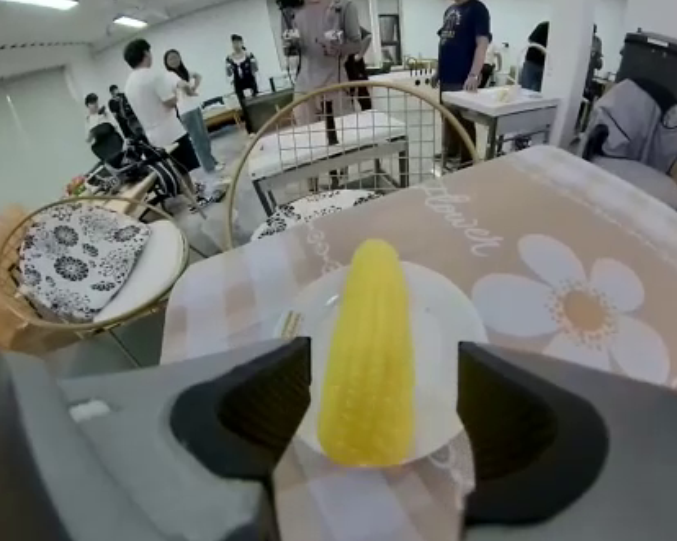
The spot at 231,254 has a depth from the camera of 28.3 cm.
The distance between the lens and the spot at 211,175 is 286.4 cm.
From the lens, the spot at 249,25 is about 328.6 cm away.
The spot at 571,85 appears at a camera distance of 84.3 cm.
